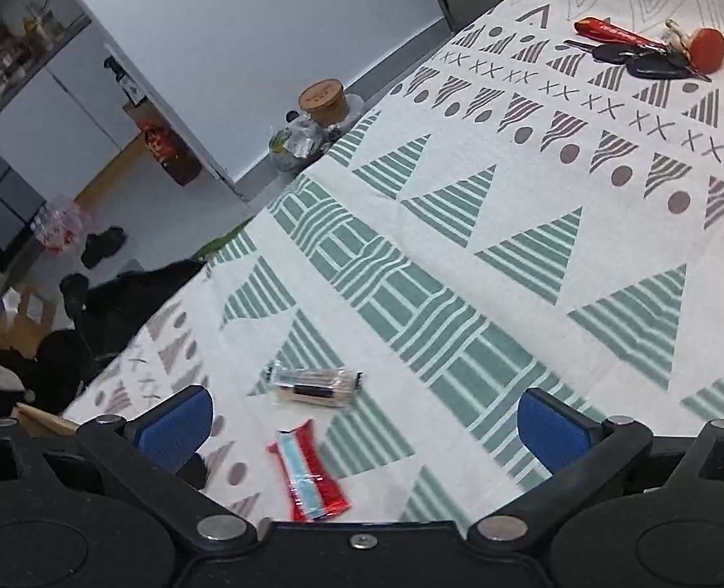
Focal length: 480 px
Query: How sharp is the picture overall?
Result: Somewhat soft and grainy
Query: distance from point [44, 129] to the cloth near [644, 52]? Use mm.
Result: 2507 mm
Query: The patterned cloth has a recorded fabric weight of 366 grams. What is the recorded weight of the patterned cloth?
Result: 366 grams
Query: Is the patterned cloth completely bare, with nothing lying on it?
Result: No, there are several items lying on it.
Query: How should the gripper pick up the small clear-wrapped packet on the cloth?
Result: Close the jaws gently across its narrow side so the contents aren't crushed.
